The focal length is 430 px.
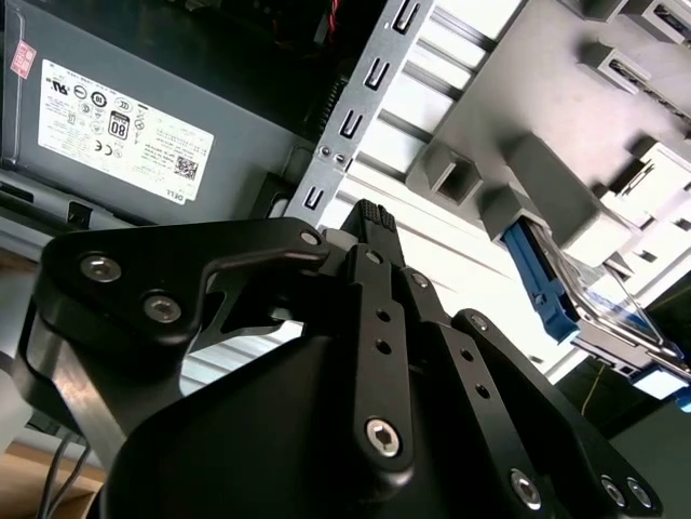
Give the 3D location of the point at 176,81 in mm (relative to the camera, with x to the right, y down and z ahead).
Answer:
(-73, -76, 184)

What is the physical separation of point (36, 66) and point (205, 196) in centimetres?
8.8

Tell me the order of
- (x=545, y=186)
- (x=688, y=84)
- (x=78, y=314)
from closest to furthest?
1. (x=78, y=314)
2. (x=545, y=186)
3. (x=688, y=84)

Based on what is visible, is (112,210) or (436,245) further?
(436,245)

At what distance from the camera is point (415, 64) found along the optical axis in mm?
320

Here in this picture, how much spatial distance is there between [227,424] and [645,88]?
356 mm

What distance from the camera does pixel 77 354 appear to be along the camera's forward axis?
7.0 cm

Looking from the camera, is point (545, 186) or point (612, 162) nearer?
point (545, 186)

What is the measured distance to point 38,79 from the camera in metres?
0.186

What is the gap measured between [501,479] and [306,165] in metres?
0.162

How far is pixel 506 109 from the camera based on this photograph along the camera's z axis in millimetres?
330

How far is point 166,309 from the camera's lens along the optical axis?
0.241 ft

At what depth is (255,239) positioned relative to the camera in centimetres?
10.4

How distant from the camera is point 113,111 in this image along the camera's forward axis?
193 mm

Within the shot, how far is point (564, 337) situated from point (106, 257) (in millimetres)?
241

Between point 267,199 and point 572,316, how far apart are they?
0.626 feet

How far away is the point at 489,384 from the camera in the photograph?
88 millimetres

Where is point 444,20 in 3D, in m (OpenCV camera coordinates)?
(0.071, -0.169, 0.303)

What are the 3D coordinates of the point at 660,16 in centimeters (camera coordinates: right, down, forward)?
(20.2, -15.4, 27.0)

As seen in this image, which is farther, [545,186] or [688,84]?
[688,84]

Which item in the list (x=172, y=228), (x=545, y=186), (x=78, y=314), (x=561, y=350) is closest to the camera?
(x=78, y=314)

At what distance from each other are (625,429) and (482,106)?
1965 mm

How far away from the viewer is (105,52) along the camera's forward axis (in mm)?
179
